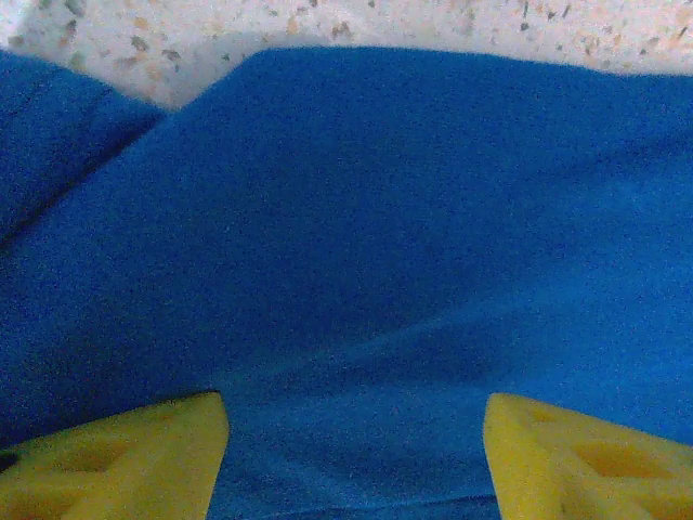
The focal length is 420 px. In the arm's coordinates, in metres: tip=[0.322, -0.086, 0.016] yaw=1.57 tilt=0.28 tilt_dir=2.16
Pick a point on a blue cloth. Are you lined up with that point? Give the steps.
Blue cloth: pixel (364, 241)
Going straight down, the gripper lands at: (347, 400)
Error right in the picture ≈ 0.004 m
Error up in the picture ≈ 0.039 m
Picture right, in the arm's axes = (cos(yaw), sin(yaw)) = (cos(1.57), sin(1.57)) = (0.001, 1.000)
Picture up, in the arm's axes = (-sin(yaw), cos(yaw)) = (-1.000, 0.001)
Move = error right × picture right + error up × picture up = 0.004 × (0.001, 1.000) + 0.039 × (-1.000, 0.001) = (-0.039, 0.004) m
Goal = tip + move = (0.322, -0.086) + (-0.039, 0.004) = (0.283, -0.082) m
Distance to move = √((-0.039)² + 0.004²) = 0.039 m
Lined up (within 0.02 m)? 0.039 ≥ 0.02, so no
